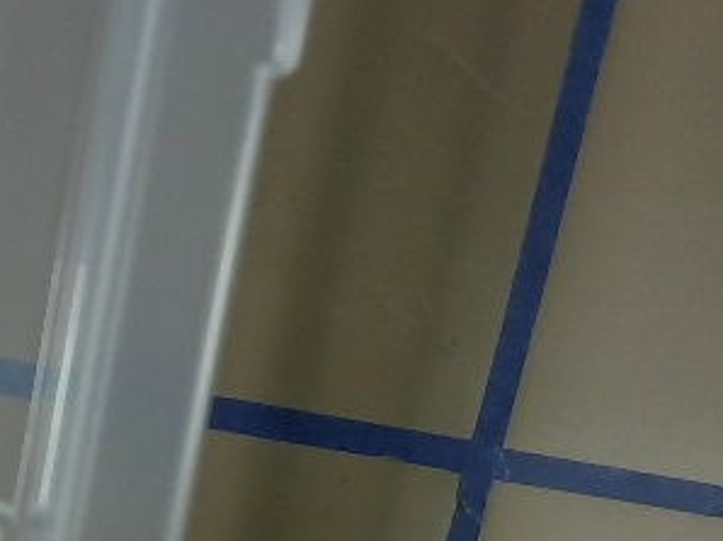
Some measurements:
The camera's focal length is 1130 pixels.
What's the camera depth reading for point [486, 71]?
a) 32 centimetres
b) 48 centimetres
a
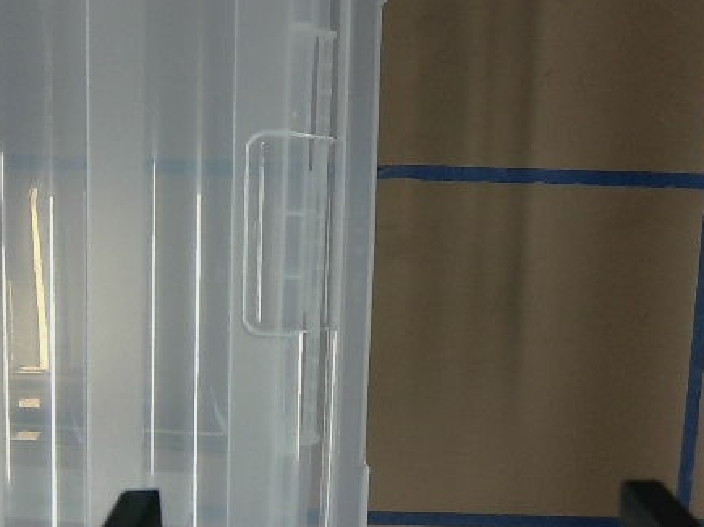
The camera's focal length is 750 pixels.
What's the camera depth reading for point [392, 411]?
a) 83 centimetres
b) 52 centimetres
b
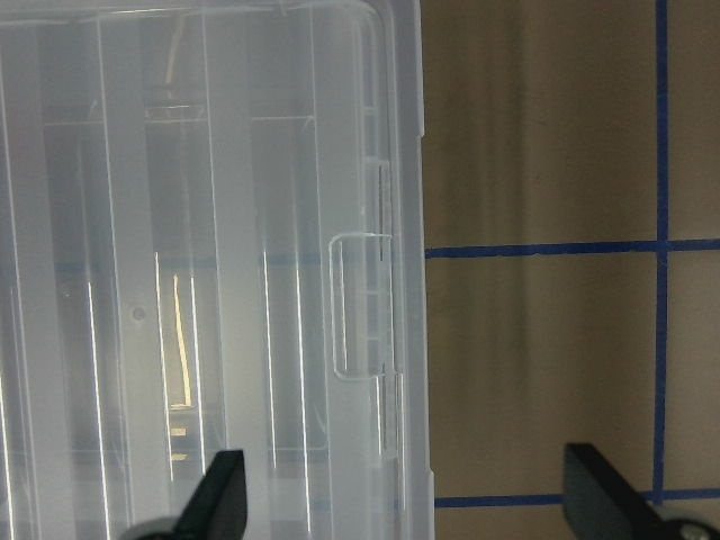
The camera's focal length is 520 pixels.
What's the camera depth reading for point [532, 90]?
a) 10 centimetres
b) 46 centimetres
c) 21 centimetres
b
